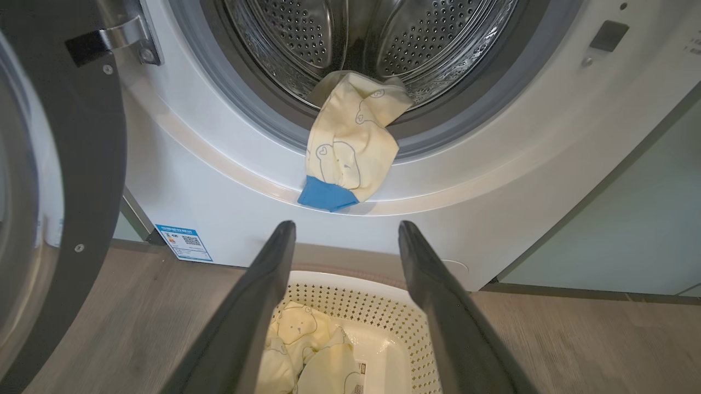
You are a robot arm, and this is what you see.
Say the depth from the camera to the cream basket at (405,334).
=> Around 458 millimetres.
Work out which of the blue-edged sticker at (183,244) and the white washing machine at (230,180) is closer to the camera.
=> The white washing machine.
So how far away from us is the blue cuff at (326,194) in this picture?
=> Around 326 millimetres.
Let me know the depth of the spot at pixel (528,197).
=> Around 320 millimetres.
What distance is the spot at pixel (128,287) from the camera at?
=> Around 505 millimetres.
